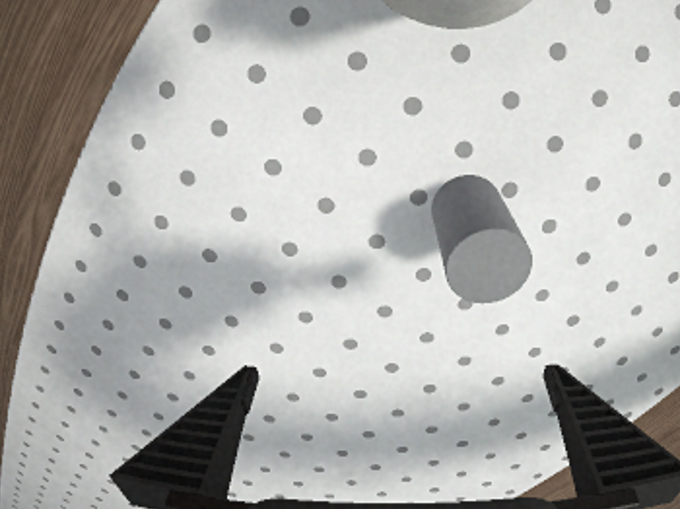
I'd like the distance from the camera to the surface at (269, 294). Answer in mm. 307mm
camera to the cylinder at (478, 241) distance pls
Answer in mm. 202mm
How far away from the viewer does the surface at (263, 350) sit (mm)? 334mm
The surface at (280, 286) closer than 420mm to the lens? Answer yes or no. Yes
